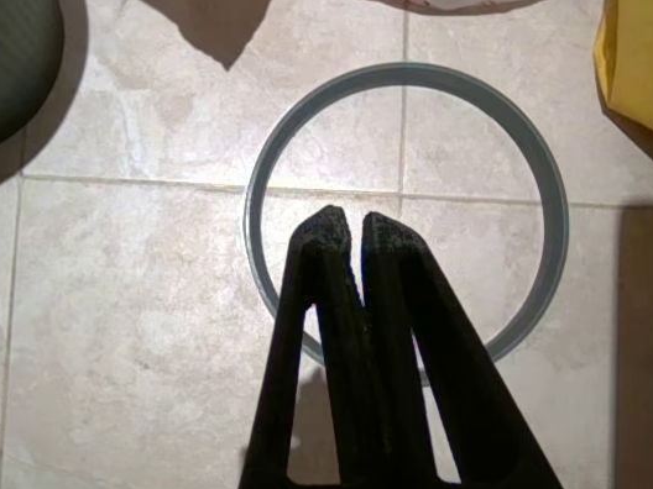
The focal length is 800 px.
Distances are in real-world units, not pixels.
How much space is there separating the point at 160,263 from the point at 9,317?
126mm

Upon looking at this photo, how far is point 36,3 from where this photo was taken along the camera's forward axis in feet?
1.787

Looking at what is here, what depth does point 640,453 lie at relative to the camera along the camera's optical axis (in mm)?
627

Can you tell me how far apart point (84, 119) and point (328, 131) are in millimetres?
195

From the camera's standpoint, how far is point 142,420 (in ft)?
1.999

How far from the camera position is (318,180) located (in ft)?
2.081

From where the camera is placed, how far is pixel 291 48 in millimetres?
642

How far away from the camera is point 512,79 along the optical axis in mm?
648

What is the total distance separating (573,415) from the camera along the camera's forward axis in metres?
0.627

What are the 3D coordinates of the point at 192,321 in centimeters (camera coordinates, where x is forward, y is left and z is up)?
(61.9, 10.8, -6.1)

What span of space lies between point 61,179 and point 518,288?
37.4 centimetres

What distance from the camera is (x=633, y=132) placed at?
0.649 m

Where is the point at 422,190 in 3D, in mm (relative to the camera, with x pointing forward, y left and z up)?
(638, -74, 43)

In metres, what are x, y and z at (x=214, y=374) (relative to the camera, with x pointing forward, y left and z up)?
(0.616, 0.090, -0.102)

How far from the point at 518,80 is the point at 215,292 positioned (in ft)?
0.973

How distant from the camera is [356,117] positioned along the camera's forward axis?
64.0cm

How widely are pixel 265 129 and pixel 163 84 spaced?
89 millimetres

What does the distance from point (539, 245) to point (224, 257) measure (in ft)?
0.823
